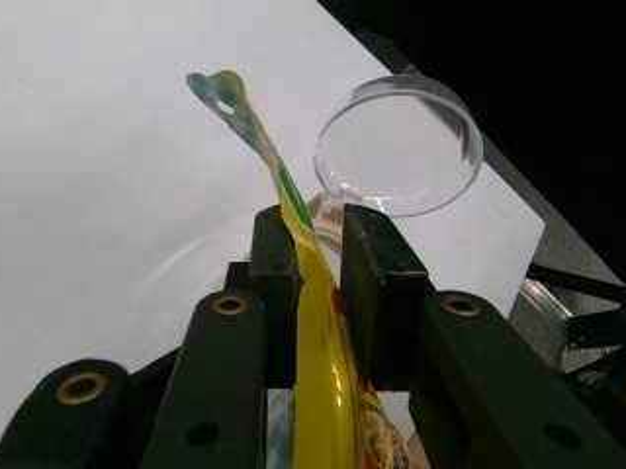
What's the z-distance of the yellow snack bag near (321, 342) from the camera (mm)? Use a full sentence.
Seen from the camera, the yellow snack bag near (321, 342) lies at a depth of 89 millimetres.
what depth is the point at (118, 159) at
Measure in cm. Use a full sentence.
The point at (118, 159) is at a depth of 29.8 centimetres.
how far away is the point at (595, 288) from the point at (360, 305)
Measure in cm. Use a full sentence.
Measured in 3D, the distance from the point at (360, 305) to the point at (595, 288) is 147.3 centimetres.
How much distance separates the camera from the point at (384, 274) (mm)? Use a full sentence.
The camera sees the point at (384, 274) at a depth of 79 millimetres.
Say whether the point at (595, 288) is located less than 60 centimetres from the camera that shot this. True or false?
false
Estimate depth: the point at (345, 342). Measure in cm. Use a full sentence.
Seen from the camera, the point at (345, 342) lies at a depth of 9.2 centimetres.
